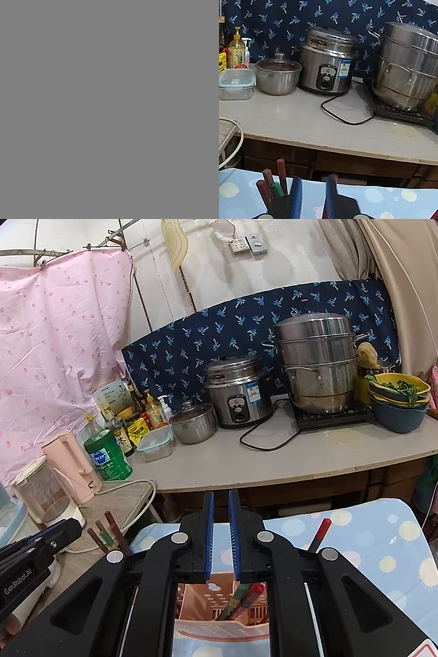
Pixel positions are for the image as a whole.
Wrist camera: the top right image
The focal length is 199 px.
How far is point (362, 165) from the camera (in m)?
0.717
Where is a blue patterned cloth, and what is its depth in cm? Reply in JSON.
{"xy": [394, 204], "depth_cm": 44.4}
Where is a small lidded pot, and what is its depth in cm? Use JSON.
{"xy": [277, 75], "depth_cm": 71.7}
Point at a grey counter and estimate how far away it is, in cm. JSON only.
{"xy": [300, 117], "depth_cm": 66.1}
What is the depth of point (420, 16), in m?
0.810
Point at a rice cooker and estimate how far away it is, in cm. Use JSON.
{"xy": [329, 62], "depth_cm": 73.2}
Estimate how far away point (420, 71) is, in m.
0.623
